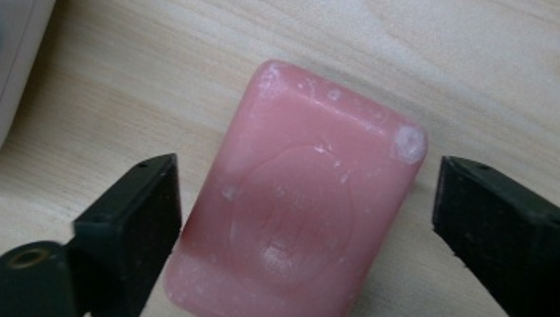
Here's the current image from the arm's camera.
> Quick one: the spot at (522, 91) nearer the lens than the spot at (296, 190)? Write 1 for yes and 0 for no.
0
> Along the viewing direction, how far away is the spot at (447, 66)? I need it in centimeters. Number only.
11.7
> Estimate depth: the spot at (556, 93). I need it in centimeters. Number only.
11.5
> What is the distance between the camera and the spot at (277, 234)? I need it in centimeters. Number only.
9.3
